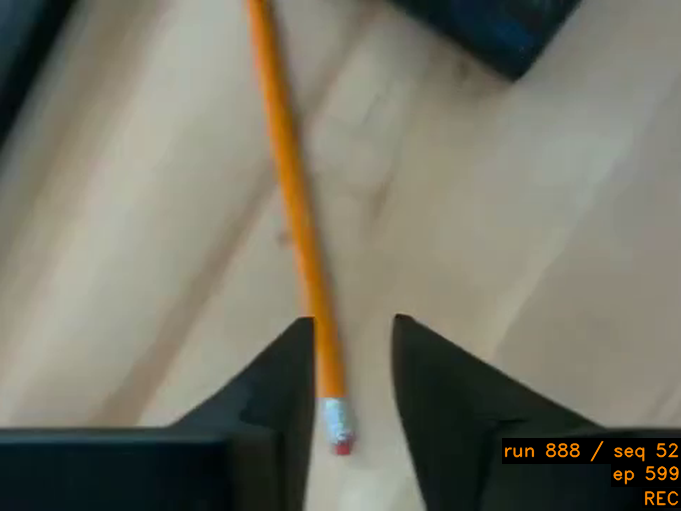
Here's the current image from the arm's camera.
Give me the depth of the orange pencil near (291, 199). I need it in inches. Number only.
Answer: 5.9
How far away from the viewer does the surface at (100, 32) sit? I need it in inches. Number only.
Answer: 6.3
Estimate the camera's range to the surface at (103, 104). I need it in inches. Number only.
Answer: 6.3
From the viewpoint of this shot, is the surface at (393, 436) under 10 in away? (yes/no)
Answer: Yes
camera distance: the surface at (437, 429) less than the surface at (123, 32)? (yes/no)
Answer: Yes
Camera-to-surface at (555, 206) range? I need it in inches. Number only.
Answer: 5.6
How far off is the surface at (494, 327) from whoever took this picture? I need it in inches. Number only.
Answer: 5.7
